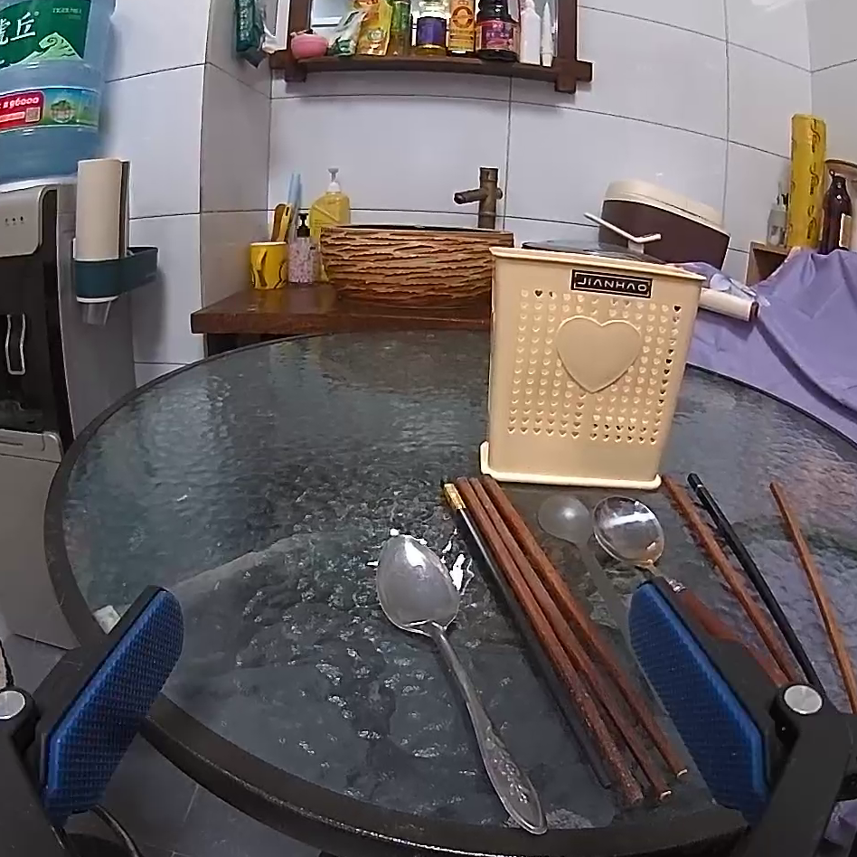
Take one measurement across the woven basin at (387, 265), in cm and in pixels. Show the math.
Real size ≈ 13.6 cm
Opposite edges: (414, 304), (417, 227)
Size in the image = √((417 - 414)² + (304 - 227)²) = 77 px
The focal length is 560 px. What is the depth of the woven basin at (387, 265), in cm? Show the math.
Distance = focal length · real size / size in the image = 560 · 13.6 / 77 = 98.9 cm
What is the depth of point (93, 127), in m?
0.794
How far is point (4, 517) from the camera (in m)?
0.875
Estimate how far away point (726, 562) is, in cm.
28.0
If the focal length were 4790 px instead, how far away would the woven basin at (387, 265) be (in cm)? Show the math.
Distance = focal length · real size / size in the image = 4790 · 13.6 / 77 = 846.0 cm
